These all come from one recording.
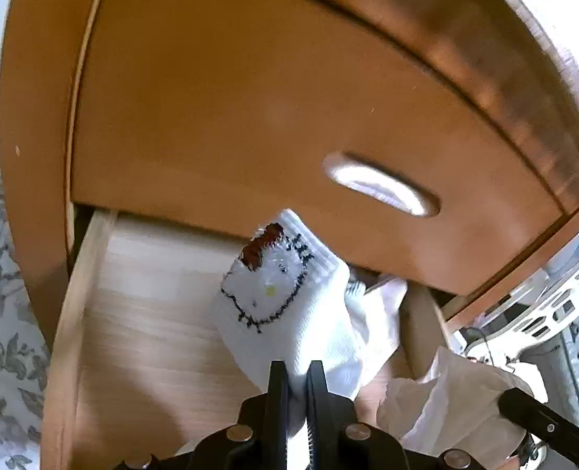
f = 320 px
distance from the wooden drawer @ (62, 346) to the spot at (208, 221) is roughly 117 mm
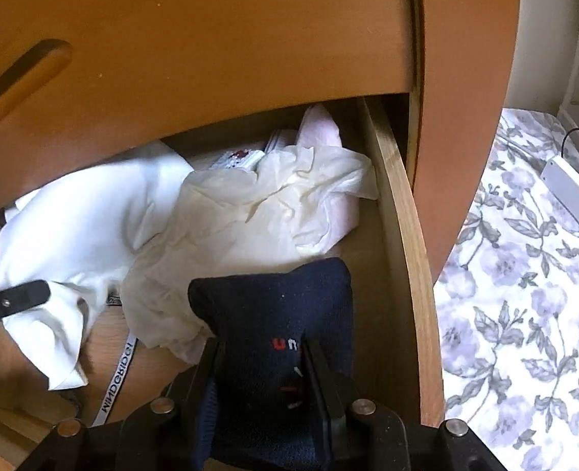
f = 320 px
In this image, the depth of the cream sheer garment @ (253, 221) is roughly 184 mm.
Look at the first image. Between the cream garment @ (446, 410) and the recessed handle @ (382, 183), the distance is 144 mm.
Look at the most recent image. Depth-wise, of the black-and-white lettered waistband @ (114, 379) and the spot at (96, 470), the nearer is the spot at (96, 470).
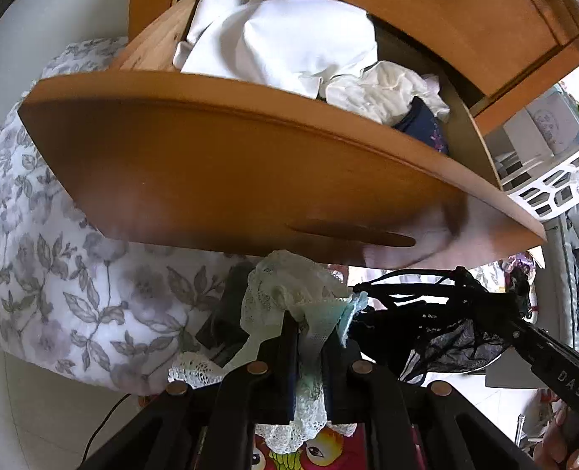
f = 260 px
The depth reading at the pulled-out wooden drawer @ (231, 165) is 99 mm.
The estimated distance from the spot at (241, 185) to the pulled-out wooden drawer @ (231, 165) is 16 mm.
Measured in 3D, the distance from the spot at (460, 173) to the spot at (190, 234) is 168 mm.
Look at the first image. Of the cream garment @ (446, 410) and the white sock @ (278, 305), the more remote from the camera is the cream garment.
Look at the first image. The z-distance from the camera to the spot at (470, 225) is 229 mm.
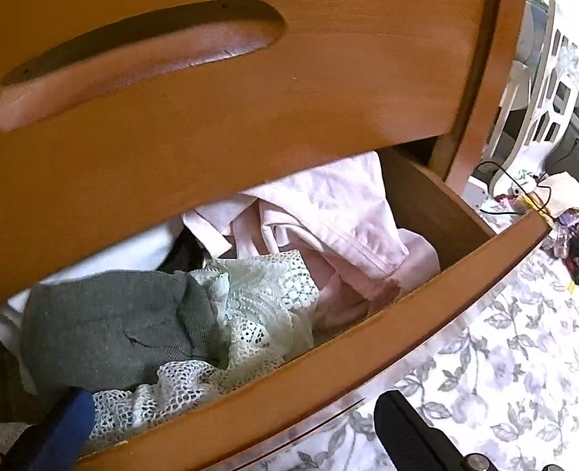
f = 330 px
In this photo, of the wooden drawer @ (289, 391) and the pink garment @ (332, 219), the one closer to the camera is the wooden drawer.
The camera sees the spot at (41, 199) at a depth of 89 mm.
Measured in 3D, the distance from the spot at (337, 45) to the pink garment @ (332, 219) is 86 mm.
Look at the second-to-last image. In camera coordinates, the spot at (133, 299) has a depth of 265 mm.
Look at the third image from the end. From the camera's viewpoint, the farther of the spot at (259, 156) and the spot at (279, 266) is the spot at (259, 156).
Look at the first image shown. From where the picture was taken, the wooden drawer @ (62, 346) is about 140 mm away.
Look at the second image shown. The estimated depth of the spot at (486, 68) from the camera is 103 mm.
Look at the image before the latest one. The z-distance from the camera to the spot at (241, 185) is 113 mm.
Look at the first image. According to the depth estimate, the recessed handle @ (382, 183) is 193 mm from the camera.
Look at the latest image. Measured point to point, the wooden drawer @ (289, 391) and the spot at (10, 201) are 112 mm apart.
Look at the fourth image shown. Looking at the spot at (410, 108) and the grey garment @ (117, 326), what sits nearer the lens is the grey garment @ (117, 326).
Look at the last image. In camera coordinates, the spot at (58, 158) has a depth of 85 mm.
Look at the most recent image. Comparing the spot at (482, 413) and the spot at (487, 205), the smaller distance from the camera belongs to the spot at (482, 413).
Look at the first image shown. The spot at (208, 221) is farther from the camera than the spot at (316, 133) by 34 mm.
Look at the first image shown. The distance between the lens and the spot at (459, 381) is 161 mm.
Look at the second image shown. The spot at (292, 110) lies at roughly 250 mm from the camera.
